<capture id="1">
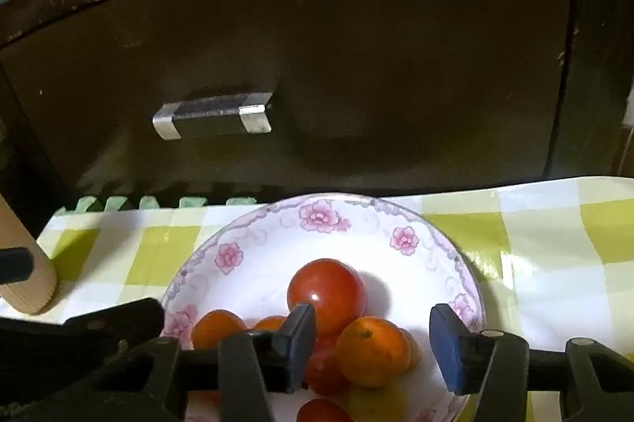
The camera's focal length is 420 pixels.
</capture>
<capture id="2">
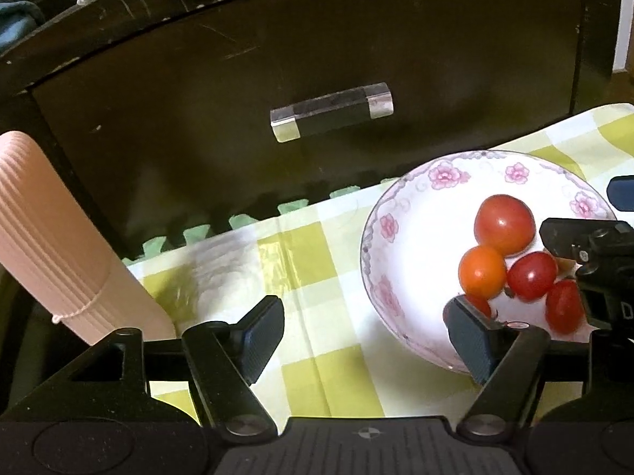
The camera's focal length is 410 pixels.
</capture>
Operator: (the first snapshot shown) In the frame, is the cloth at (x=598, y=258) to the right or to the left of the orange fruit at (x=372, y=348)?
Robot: right
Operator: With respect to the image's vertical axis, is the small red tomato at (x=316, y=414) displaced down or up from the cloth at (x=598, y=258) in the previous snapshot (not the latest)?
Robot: down
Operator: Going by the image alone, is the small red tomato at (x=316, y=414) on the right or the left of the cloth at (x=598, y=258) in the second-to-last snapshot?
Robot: left
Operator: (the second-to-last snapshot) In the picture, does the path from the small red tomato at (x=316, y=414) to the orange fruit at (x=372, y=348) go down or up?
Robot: up
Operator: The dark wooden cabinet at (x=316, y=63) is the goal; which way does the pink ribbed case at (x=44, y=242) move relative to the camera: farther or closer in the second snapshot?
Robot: farther
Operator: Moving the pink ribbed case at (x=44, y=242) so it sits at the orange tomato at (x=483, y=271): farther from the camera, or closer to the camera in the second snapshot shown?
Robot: farther
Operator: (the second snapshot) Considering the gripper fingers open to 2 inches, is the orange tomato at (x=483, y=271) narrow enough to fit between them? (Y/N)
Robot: Y
